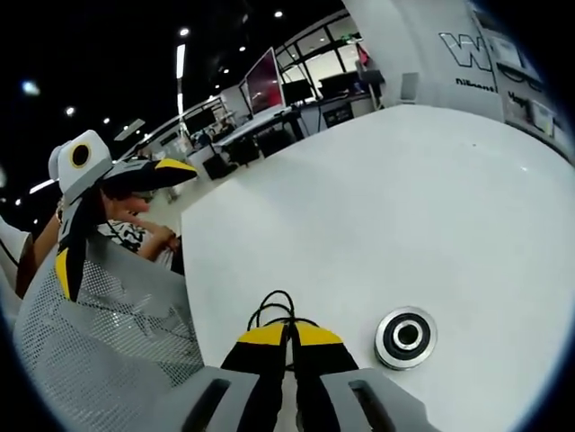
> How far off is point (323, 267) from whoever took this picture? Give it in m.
about 0.173 meters
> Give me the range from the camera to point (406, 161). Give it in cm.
about 25.9 centimeters
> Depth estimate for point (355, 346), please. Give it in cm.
about 11.0 centimeters
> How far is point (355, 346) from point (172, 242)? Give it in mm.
about 799 millimeters
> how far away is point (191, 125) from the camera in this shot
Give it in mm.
about 2173 millimeters
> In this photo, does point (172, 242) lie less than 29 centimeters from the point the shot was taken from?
nope
